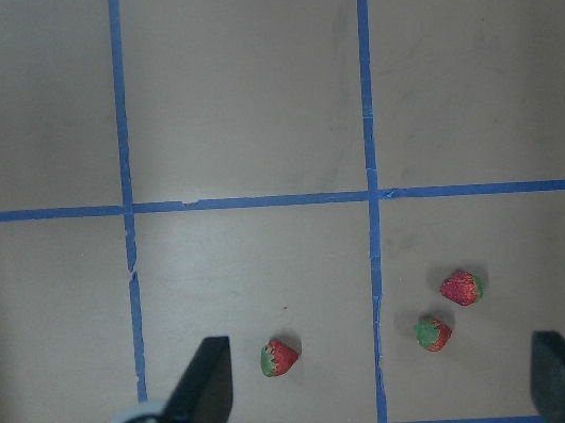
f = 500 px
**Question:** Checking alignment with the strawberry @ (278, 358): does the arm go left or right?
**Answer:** Compared with the jaws, the strawberry @ (278, 358) is off to the left.

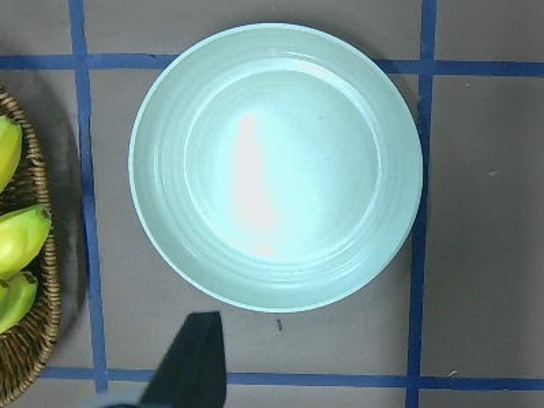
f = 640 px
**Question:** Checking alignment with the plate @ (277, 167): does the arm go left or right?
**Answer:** Compared with the jaws, the plate @ (277, 167) is off to the left.

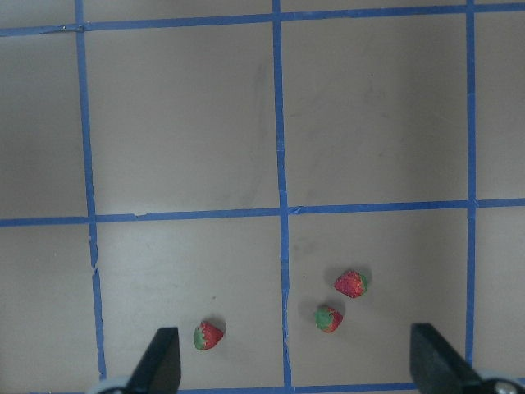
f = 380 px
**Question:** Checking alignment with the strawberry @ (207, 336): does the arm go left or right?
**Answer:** Compared with the jaws, the strawberry @ (207, 336) is off to the left.

